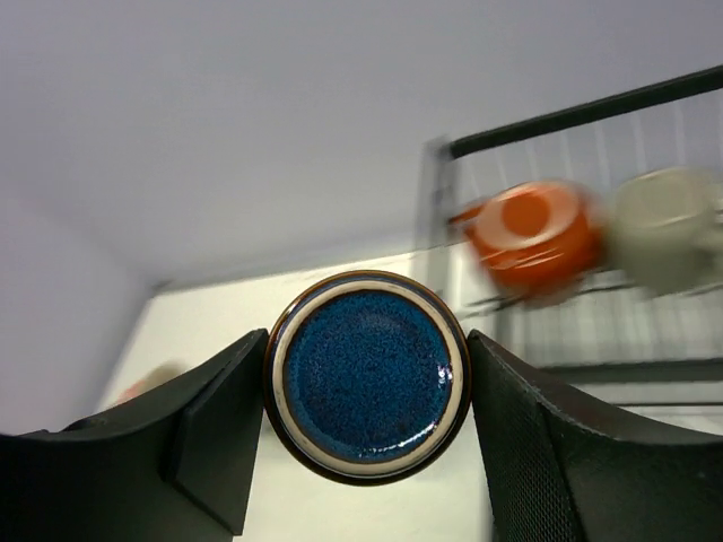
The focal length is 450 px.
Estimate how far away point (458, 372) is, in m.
0.117
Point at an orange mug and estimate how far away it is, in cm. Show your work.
Position in the image: (536, 234)
Opposite edges: (485, 267), (599, 210)
Size in pixels = sqrt((599 - 485)^2 + (267 - 210)^2) = 127 px
Physical size: about 7.8 cm
Distance = focal length * physical size / size in pixels = 450 * 7.8 / 127 = 27.6 cm
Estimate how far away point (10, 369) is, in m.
0.746
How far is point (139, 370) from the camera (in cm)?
80.1
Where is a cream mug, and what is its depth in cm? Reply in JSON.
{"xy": [663, 237], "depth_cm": 24.1}
